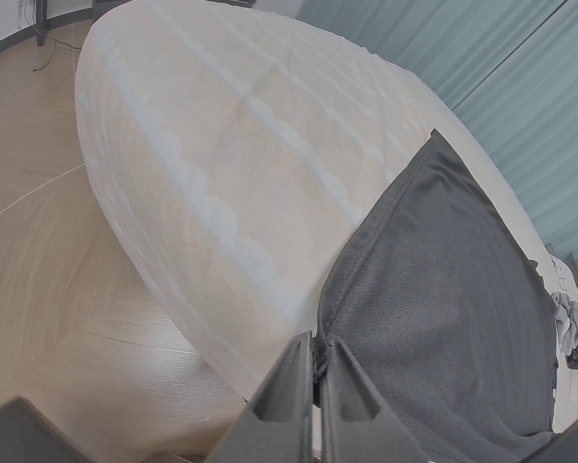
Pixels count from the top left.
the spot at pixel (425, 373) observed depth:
10.7 centimetres
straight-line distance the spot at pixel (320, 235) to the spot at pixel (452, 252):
15.4 centimetres
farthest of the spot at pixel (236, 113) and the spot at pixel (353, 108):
the spot at pixel (353, 108)
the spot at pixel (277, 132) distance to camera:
14.6 centimetres
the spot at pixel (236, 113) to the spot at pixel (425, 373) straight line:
22.0 centimetres
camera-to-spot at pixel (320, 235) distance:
12.3 centimetres
